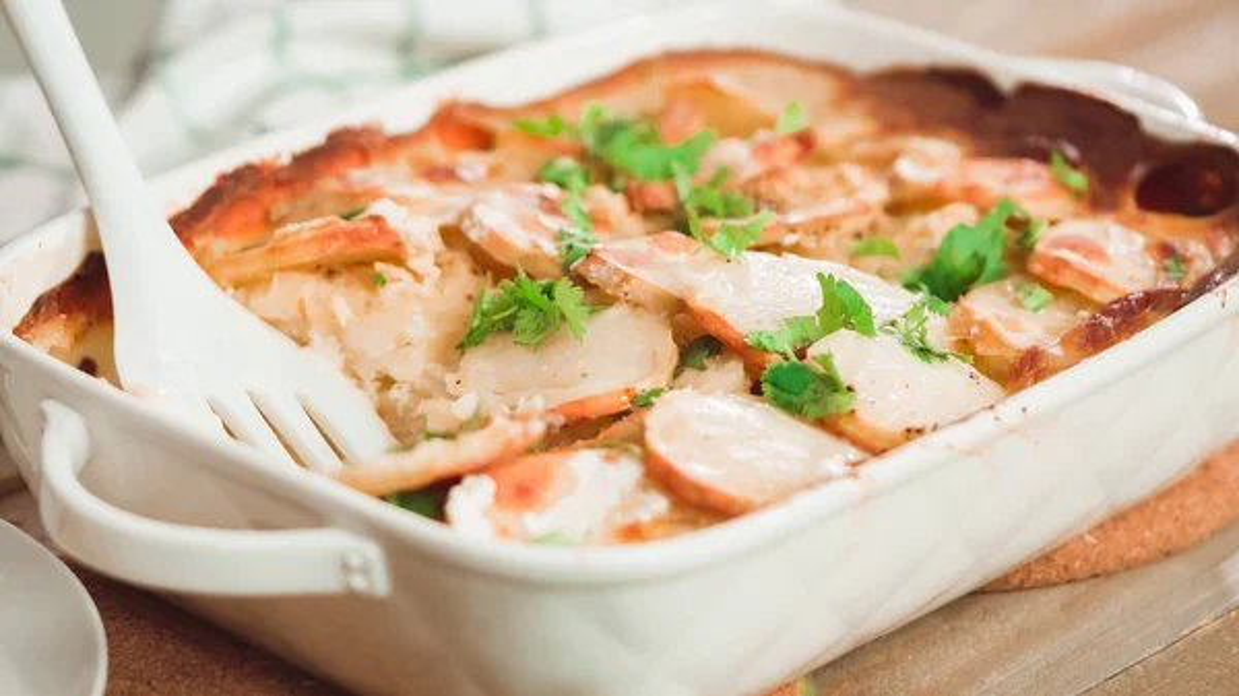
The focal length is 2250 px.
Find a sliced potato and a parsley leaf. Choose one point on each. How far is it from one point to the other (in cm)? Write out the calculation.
Sliced potato: at (568, 500), depth ≈ 58.1 cm
Parsley leaf: at (527, 310), depth ≈ 66.7 cm
Gap across the image ≈ 5.3 cm
Depth gap = 66.7 - 58.1 = 8.6 cm
Distance = sqrt(gap across the image^2 + depth gap^2) = sqrt(5.3^2 + 8.6^2) = 10.1 cm
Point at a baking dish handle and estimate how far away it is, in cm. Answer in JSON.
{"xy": [188, 546], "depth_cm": 54.5}
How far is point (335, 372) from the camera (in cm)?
69.3
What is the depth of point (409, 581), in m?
0.549
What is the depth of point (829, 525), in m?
0.562
